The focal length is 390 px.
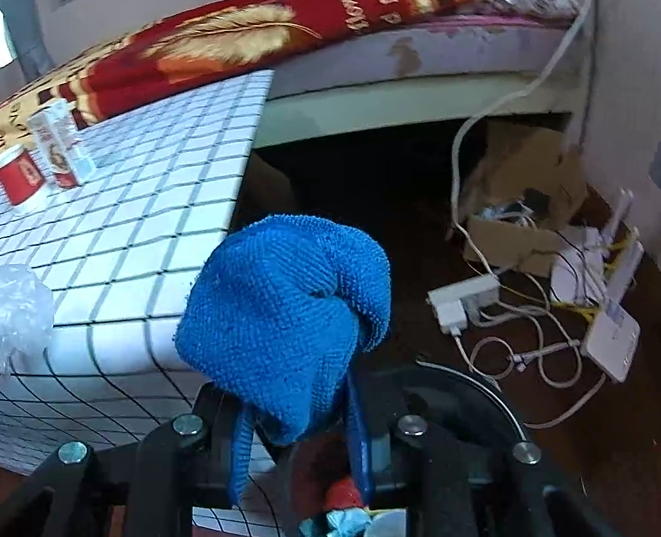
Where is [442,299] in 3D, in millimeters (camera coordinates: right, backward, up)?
(206, -685, -58)

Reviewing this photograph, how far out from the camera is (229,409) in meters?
0.08

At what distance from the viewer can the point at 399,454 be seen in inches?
2.84

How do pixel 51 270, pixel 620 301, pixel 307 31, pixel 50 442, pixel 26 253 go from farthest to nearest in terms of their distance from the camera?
pixel 620 301 > pixel 307 31 > pixel 50 442 > pixel 26 253 > pixel 51 270

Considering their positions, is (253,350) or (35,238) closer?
(253,350)

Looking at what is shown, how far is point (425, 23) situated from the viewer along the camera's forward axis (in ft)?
1.94

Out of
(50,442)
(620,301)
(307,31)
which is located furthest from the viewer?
(620,301)

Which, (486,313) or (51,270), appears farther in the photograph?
(486,313)

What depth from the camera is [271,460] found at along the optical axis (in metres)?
0.32

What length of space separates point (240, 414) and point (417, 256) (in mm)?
785

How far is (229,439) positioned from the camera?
7.3cm

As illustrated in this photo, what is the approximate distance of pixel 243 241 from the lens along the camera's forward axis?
0.09 m

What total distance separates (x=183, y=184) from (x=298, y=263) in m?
0.28

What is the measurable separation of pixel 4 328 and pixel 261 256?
0.603 feet

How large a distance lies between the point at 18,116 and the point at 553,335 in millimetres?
1201

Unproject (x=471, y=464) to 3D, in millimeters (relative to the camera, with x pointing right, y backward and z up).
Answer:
(30, -69, -41)

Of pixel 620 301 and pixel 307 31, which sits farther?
pixel 620 301

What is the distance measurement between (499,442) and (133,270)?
37.7 centimetres

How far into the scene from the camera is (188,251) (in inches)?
9.79

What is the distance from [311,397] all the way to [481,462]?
42mm

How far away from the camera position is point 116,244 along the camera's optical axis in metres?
0.27

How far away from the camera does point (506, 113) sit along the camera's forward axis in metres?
0.73

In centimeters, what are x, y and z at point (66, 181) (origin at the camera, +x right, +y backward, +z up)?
(-33.2, -39.3, 10.8)
